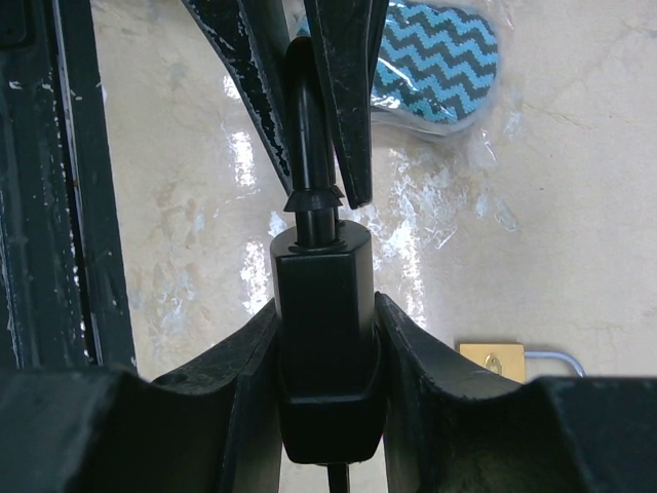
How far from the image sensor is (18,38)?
0.350 meters

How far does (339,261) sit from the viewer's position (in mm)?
86

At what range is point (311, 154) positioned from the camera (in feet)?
0.291

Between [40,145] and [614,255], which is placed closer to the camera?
[614,255]

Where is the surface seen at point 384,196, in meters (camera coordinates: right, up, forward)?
(0.040, 0.046, 0.335)

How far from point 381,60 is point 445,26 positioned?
0.049 metres

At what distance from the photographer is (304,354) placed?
0.088 metres

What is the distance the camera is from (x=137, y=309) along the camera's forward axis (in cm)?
34.9

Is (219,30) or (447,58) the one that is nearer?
(219,30)

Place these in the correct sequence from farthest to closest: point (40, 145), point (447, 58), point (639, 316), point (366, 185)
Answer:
point (40, 145)
point (639, 316)
point (447, 58)
point (366, 185)

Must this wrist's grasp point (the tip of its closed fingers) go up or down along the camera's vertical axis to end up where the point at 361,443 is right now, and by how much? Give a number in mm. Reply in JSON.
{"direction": "down", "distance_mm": 25}

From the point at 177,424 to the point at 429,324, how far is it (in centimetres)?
30.2

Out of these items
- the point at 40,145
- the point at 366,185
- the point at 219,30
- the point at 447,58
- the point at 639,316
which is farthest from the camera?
the point at 40,145

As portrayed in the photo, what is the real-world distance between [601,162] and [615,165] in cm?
1.2

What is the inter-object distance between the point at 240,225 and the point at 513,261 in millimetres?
228

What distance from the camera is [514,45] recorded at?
0.328 m

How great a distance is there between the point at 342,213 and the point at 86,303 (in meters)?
0.238

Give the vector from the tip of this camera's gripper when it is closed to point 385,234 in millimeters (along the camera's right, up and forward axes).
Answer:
(42, 33, 186)

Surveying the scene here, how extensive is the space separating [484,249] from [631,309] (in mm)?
128

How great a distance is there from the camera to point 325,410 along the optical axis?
0.088 m

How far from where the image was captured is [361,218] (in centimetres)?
33.7

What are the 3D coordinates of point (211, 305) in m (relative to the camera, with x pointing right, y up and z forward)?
(-0.107, -0.045, 0.345)

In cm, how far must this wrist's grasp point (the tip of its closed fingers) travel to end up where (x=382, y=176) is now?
20.7

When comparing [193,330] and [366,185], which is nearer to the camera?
[366,185]

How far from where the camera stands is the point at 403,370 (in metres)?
0.085

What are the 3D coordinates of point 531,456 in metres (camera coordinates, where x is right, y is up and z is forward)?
(0.019, -0.019, 0.038)

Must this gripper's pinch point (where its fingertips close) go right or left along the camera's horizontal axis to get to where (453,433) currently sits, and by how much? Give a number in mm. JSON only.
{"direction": "right", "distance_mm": 17}
